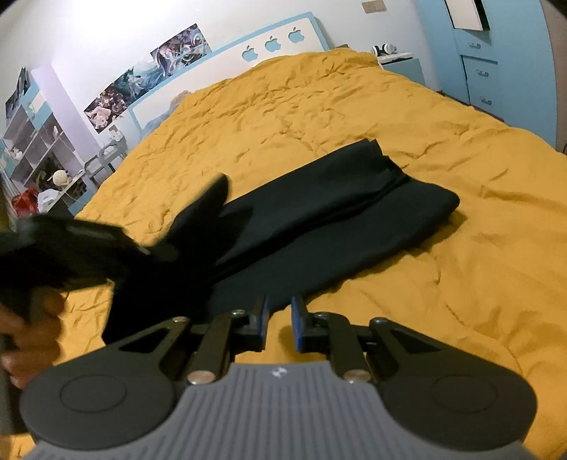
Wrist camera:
<question>If you measured from the camera, how much farther would the nightstand at (x=400, y=64) be than the surface at (x=351, y=273)?
Options: 98.9 cm | 205.8 cm | 428.3 cm</question>
<answer>98.9 cm</answer>
<question>From this vantage point, how far off is the mustard-yellow bed cover at (x=319, y=103)?
Options: 114.0 cm | 43.3 cm | 26.7 cm | 70.2 cm</question>
<answer>70.2 cm</answer>
<question>Using depth, how far is the nightstand at (x=400, y=64) from the mustard-yellow bed cover at (x=319, y=103)?
Options: 138.9 cm | 97.7 cm</question>
<answer>97.7 cm</answer>
<question>Along the viewing direction, how far away is the surface at (x=163, y=76)?
Options: 269.5 cm | 458.3 cm | 158.5 cm</question>
<answer>158.5 cm</answer>
<question>Can you tell how far the surface at (x=108, y=200) is from the camera?
Options: 94.7 cm | 44.5 cm</question>
<answer>94.7 cm</answer>
